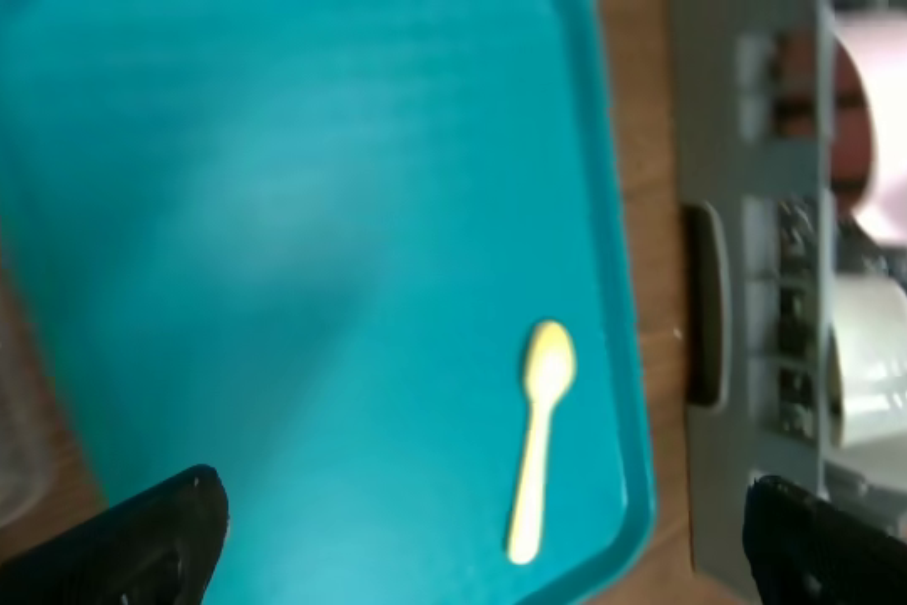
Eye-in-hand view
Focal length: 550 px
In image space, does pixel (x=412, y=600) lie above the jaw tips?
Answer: No
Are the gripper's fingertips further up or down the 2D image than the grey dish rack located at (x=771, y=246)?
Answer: Down
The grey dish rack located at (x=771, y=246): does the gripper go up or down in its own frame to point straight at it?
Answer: Down
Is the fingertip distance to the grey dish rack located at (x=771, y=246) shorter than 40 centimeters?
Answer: Yes
